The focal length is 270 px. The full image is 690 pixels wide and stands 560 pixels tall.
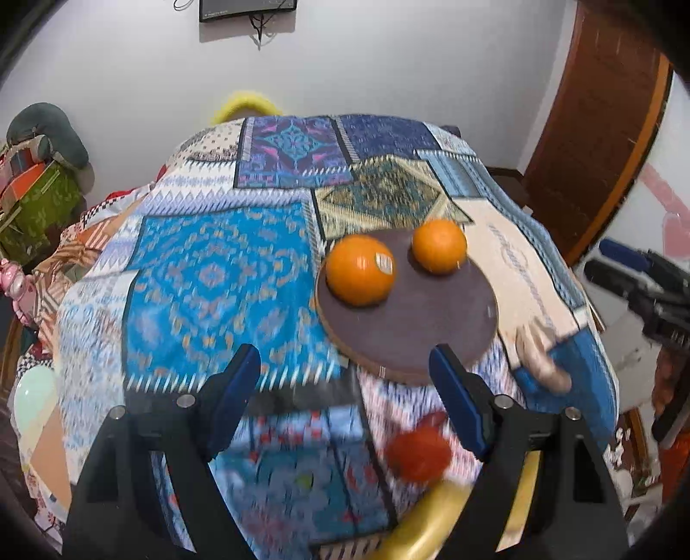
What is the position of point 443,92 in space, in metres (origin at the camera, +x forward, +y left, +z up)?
(1.159, -0.553, 1.050)

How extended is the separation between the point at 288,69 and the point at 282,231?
105.5 centimetres

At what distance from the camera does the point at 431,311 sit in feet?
0.87

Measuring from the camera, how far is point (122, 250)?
26.3 cm

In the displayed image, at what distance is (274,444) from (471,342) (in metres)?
0.20

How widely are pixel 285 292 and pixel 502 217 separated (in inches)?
15.21

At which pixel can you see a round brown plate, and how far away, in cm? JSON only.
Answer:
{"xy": [431, 319], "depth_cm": 25.9}

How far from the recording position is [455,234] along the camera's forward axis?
27.5 centimetres

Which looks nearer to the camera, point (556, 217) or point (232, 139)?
point (232, 139)

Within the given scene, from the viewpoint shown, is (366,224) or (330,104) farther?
(330,104)

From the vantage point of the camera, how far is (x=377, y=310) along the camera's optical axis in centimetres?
26.1

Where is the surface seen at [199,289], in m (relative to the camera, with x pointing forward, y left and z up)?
(0.244, 0.151, -0.012)

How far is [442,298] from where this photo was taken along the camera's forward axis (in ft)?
0.91

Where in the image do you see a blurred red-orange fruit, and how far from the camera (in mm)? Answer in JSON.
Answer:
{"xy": [418, 452], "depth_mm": 151}

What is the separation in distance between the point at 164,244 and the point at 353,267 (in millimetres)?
244

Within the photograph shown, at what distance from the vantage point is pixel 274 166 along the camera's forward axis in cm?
40.7

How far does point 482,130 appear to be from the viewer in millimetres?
1428

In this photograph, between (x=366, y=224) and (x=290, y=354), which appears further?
(x=366, y=224)

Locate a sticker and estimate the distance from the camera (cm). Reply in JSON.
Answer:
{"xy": [384, 264], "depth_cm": 23.4}

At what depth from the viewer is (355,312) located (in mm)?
255

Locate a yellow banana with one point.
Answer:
(431,516)
